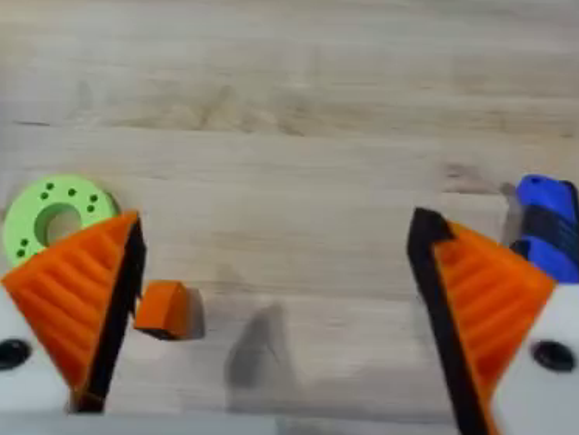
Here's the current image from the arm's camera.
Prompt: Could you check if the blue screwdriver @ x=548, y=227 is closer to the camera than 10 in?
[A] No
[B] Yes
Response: [A] No

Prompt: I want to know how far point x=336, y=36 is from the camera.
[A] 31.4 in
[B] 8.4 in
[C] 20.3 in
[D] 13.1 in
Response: [C] 20.3 in

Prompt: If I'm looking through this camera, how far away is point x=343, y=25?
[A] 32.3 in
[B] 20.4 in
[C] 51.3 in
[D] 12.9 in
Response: [B] 20.4 in

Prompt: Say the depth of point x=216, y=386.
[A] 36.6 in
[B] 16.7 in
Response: [B] 16.7 in

